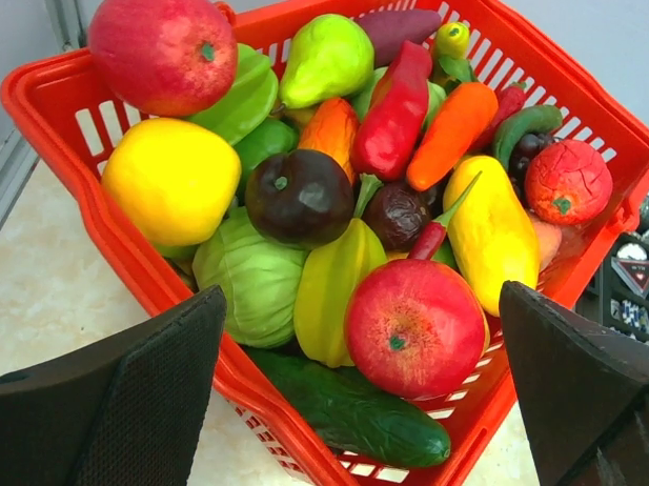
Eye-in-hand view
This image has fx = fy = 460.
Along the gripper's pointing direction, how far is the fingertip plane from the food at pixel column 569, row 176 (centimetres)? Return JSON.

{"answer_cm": 16.7}

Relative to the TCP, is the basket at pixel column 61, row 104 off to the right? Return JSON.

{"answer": false}

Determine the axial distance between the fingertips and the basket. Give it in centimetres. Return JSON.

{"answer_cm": 15.0}

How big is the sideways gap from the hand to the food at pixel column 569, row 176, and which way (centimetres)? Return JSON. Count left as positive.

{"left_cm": -15.1}

